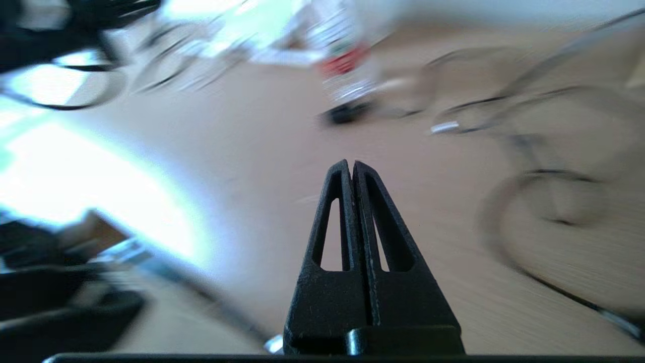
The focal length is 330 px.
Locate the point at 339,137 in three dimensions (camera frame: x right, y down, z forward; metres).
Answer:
(0.024, -0.069, 0.499)

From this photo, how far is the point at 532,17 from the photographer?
0.45 meters

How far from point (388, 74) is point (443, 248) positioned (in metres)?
0.29

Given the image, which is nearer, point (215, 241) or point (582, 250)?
point (582, 250)

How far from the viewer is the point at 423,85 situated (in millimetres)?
479

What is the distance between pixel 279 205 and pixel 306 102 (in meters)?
0.19

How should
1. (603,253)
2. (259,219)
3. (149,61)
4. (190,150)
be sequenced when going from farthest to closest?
1. (149,61)
2. (190,150)
3. (259,219)
4. (603,253)

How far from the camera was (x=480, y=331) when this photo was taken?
31.0 cm

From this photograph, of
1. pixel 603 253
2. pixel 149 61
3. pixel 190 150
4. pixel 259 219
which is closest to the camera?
pixel 603 253

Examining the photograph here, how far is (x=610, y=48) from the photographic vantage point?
388 mm

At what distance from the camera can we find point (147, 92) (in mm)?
850

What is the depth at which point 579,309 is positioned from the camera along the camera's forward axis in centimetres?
29.3

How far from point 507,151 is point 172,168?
583 mm

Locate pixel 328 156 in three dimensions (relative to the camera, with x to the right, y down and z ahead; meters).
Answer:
(0.007, -0.040, 0.491)

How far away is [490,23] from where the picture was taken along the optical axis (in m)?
0.48

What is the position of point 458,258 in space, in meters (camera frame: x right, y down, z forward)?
(0.145, 0.081, 0.351)

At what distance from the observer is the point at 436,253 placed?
36.2cm

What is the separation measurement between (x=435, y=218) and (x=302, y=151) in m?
0.23

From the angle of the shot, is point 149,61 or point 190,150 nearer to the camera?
point 190,150

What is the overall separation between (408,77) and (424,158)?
0.15 m

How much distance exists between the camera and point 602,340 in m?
0.28

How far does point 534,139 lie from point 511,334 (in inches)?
8.47

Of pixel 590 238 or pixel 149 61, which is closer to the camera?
pixel 590 238
